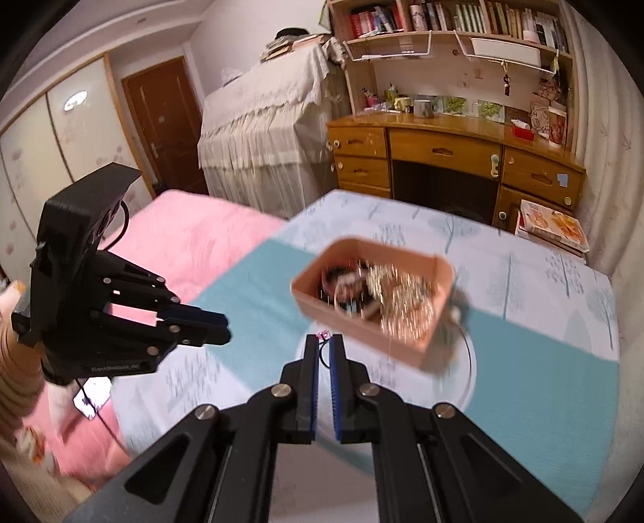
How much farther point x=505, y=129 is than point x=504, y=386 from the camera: 21.2 inches.
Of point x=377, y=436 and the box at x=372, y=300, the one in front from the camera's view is point x=377, y=436.
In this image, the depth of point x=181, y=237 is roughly 34.9 inches.
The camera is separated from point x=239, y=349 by 11.9 inches.
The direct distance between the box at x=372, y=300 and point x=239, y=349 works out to 7.2 inches.
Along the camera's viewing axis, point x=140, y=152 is 84.7 inches out.
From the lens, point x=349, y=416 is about 2.8 inches away.
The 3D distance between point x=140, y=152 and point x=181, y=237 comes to 100.1 inches.
